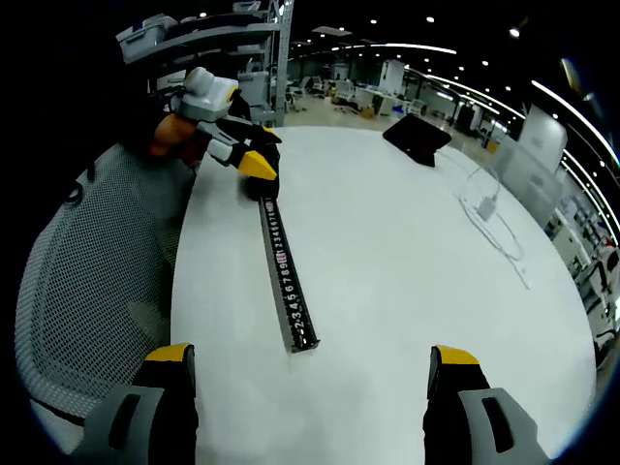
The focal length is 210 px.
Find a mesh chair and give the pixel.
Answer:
(88, 292)

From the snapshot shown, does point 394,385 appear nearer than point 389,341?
Yes

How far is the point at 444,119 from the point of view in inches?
151.78

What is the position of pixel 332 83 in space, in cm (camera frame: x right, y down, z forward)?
(45.6, -376.4, 361.6)

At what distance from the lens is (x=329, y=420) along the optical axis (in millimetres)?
130

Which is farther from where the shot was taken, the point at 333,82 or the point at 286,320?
the point at 333,82

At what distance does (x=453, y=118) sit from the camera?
368.8 cm

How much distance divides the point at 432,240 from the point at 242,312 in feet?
0.959

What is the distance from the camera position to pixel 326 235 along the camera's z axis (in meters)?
0.270

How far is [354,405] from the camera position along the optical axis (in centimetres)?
14.0

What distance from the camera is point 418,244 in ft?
0.919

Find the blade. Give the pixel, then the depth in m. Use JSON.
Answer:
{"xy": [283, 272], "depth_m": 0.212}

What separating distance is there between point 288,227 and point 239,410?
224 millimetres

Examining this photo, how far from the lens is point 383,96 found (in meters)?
3.212

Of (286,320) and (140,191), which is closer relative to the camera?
(286,320)

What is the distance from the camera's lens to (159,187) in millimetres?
262

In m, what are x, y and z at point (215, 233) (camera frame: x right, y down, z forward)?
(-0.131, -0.017, 0.255)

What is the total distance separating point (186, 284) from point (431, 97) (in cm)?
624.4

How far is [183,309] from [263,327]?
9.1 cm
